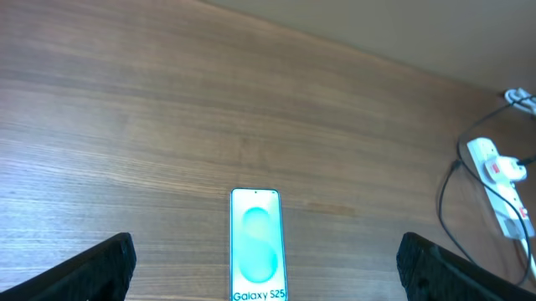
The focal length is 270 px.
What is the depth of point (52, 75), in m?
0.363
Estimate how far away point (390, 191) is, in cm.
46.6
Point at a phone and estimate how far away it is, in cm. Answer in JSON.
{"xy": [257, 267], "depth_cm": 33.7}
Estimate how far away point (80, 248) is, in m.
0.292
